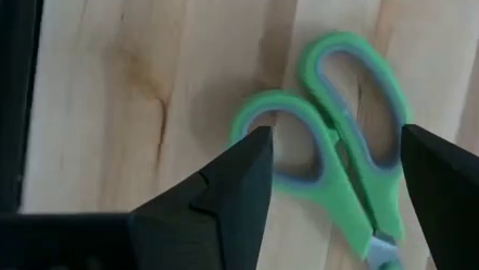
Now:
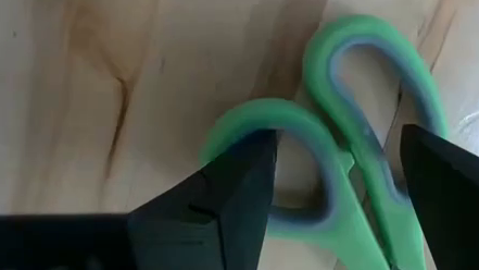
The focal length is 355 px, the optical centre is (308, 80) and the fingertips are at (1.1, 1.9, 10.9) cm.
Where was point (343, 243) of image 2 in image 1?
[332, 199]
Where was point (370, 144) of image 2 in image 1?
[349, 122]
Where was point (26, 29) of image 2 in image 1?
[101, 75]
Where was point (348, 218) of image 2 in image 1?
[335, 180]
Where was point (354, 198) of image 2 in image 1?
[340, 165]
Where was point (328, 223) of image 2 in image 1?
[320, 184]
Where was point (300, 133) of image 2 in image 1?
[298, 113]
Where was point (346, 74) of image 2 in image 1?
[327, 72]
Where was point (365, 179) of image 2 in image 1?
[348, 151]
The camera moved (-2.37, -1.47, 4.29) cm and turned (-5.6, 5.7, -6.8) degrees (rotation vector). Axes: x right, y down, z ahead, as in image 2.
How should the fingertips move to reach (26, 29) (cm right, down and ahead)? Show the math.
In image 1: (101, 75)
Lens distortion: small
Corrected for the turn = (101, 75) rotated by (5.6, -5.7, 6.8) degrees = (53, 10)
Disparity in x = 53 - 26 = 27 px
Pixels from centre = 53 - 308 = -255 px
Depth = (focal length * move right - pixels from centre * move ahead) / disparity = (355 * (-2.37) - (-255) * 4.29) / 27 = (-841.35 - (-1093.95)) / 27 = 252.6 / 27 = 9.4 cm
Right of the camera = (x - centre x) * depth / focal length = (26 - 308) * 9.4 / 355 = -7.5 cm
Down from the camera = (y - centre y) * depth / focal length = (29 - 80) * 9.4 / 355 = -1.4 cm
From the fingertips = (right, down, depth) - fingertips = (-7.5, -1.4, 9.4) - (1.1, 1.9, 10.9) = (-8.6, -3.3, -1.5) cm
Would closing now pinch that exact spot? no
